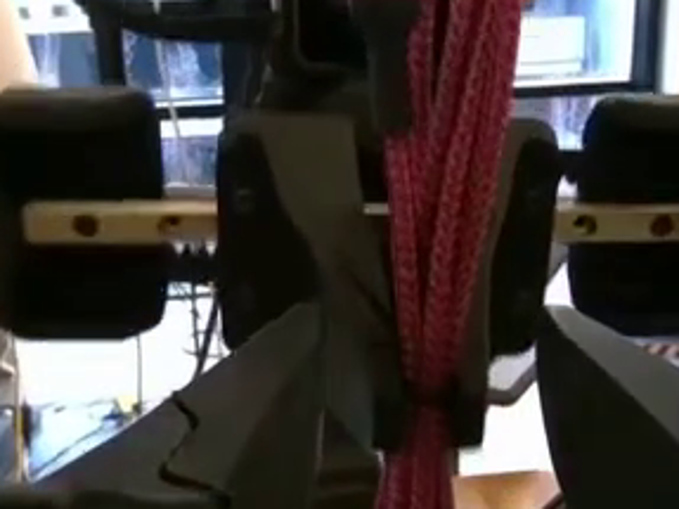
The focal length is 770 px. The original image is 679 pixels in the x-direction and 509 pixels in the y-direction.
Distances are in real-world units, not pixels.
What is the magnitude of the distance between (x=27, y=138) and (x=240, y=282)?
0.201 feet

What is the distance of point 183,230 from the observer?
18.9 cm

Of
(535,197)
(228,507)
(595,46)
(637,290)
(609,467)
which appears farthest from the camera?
(595,46)

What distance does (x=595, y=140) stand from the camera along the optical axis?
0.19 m

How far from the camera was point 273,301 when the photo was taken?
18.5 centimetres

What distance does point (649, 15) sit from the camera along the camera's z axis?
11.828 ft

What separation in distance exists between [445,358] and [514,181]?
0.179ft

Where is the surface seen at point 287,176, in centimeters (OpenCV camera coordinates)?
(-1.2, -1.8, 17.3)

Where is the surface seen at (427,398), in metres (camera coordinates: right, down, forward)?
(0.015, 0.025, 0.133)

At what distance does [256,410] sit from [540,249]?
0.11 m

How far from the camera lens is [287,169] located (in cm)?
17.3

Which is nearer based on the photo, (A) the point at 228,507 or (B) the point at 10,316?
(A) the point at 228,507

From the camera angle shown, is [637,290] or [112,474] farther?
[637,290]

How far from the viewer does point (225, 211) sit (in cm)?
18.6

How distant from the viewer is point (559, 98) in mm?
3766

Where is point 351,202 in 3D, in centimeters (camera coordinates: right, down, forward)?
(0.3, -1.1, 16.6)

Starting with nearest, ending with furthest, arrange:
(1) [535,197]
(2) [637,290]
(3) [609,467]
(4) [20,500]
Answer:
(4) [20,500] < (3) [609,467] < (1) [535,197] < (2) [637,290]

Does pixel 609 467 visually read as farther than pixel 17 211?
No

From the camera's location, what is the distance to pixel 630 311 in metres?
0.20

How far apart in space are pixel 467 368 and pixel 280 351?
0.06 m

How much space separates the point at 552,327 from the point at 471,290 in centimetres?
4.0

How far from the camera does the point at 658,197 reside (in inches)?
7.60

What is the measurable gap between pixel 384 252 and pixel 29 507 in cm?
12.2
